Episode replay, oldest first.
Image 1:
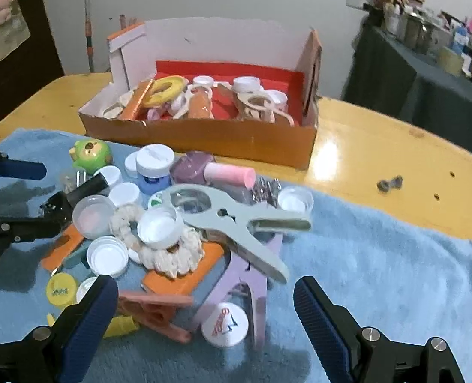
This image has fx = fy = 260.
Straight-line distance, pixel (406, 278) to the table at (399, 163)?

The straight-line distance between pixel (406, 278) and the table at (399, 163) is 174 millimetres.

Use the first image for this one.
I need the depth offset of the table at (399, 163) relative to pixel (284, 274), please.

With pixel (284, 274) set to zero depth, the table at (399, 163) sits at 144 millimetres.

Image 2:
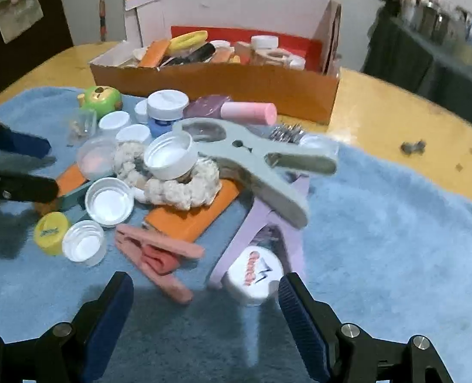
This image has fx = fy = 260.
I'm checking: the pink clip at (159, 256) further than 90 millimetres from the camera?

Yep

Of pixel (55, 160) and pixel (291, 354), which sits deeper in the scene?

Ranking pixel (55, 160) and pixel (291, 354) by depth, the farther comes out as pixel (55, 160).

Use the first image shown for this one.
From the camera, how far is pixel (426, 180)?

The distance from the camera to pixel (426, 180) is 281 millimetres.

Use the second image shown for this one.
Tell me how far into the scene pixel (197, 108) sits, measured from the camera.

The camera is separated from pixel (197, 108) by 205 millimetres.

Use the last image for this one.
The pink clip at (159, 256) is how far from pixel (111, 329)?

The distance from pixel (111, 329) to the pink clip at (159, 256) is 58 millimetres.

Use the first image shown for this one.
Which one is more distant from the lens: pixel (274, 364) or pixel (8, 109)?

Depth comparison of pixel (274, 364) and pixel (8, 109): the farther is pixel (8, 109).

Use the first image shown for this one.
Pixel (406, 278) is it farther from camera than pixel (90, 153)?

Nope

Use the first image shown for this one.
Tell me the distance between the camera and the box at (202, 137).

The camera is separated from the box at (202, 137) by 263 millimetres.

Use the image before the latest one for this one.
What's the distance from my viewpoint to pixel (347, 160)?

The distance between the camera and pixel (347, 160) comes out to 293 millimetres.

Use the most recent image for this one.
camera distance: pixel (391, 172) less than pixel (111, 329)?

Nope

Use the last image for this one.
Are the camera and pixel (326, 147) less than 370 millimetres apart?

Yep

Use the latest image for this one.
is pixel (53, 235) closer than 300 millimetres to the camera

Yep

